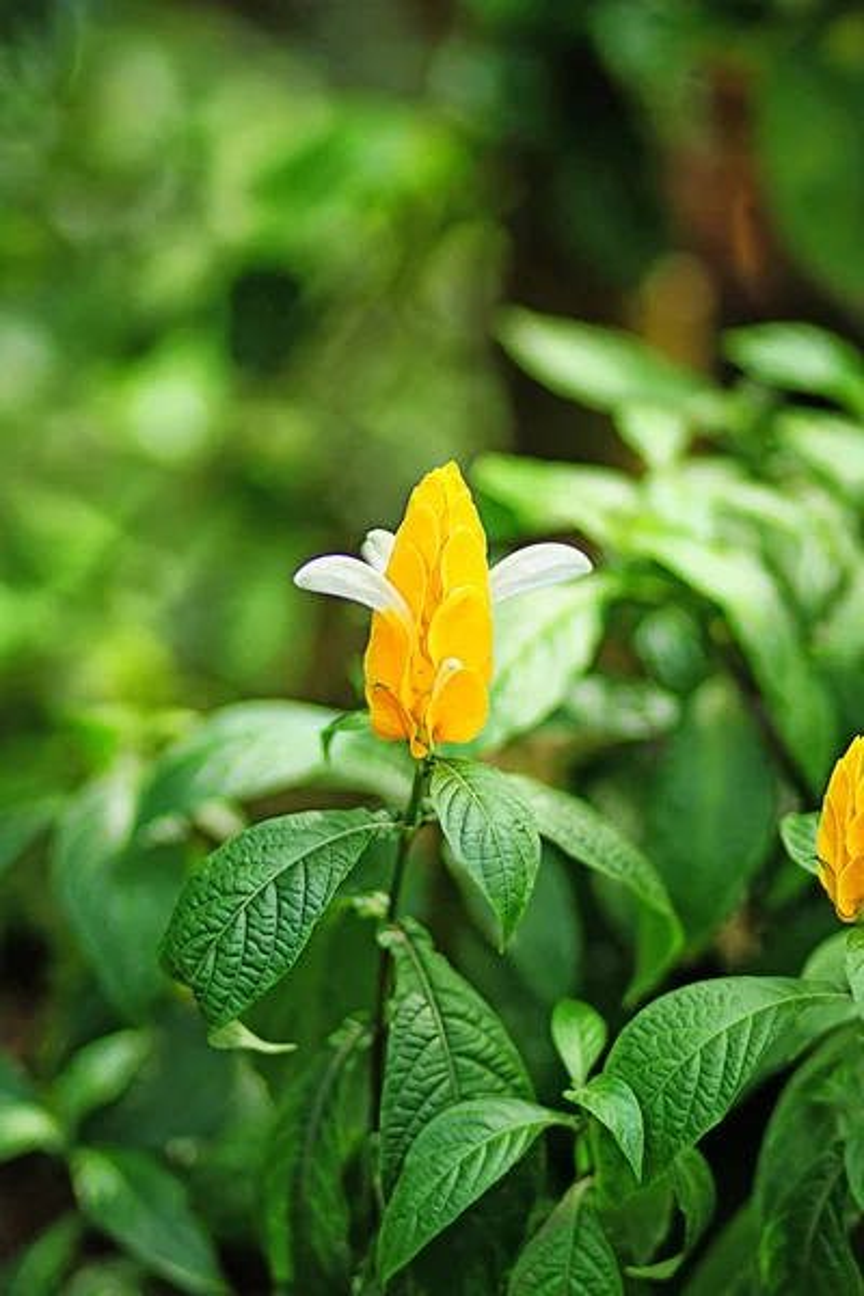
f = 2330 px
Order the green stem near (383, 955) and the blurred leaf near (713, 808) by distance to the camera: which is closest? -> The green stem
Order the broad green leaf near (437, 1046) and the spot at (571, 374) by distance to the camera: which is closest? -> The broad green leaf near (437, 1046)
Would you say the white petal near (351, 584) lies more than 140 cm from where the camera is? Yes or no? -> No
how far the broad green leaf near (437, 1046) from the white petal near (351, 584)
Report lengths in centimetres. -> 14.4 cm
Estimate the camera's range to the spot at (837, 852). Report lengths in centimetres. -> 67.8 cm
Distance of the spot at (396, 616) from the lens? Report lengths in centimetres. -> 68.5 cm
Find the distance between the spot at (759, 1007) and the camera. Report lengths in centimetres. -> 68.7 cm
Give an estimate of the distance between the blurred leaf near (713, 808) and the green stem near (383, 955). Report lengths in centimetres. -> 17.7 cm
